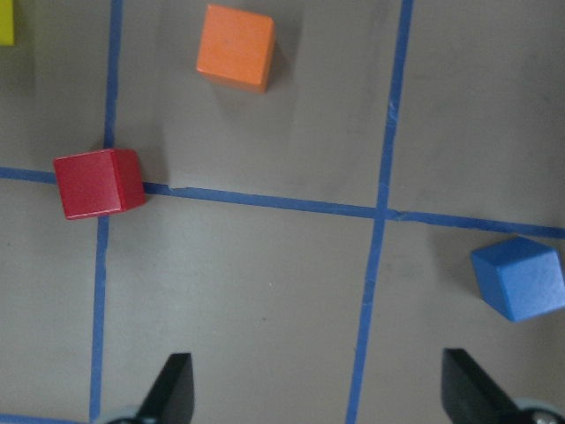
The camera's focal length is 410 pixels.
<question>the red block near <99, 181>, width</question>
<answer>64 millimeters</answer>
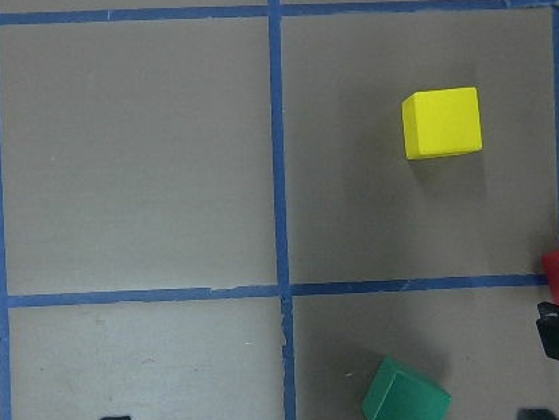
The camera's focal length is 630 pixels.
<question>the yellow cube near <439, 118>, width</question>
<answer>58 millimeters</answer>
